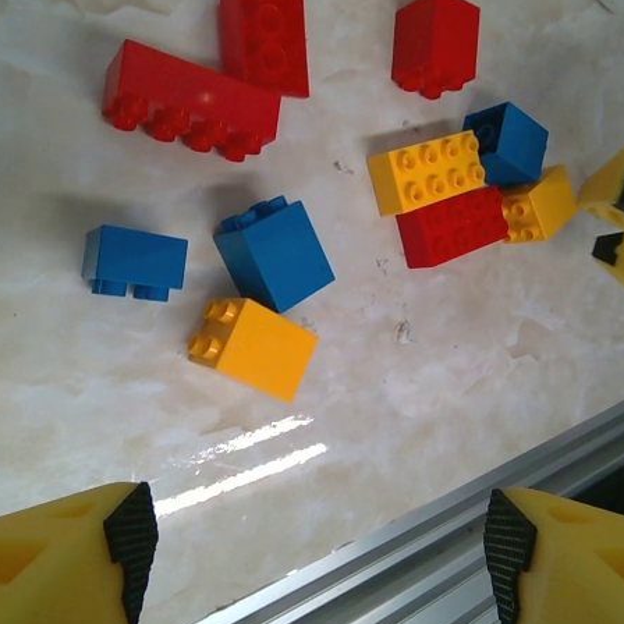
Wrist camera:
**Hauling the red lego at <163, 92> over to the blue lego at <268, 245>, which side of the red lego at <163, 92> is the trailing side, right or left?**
left

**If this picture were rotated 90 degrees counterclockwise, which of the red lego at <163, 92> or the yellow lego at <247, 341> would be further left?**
the red lego

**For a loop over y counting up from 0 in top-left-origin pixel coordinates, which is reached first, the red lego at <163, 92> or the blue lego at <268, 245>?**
the red lego

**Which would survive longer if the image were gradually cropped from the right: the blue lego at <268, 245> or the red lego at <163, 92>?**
the red lego

